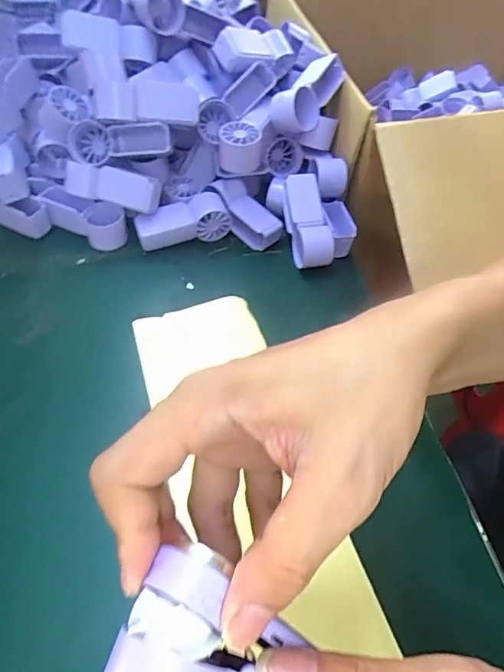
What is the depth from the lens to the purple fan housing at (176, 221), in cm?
46.8
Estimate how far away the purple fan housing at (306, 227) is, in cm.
46.5
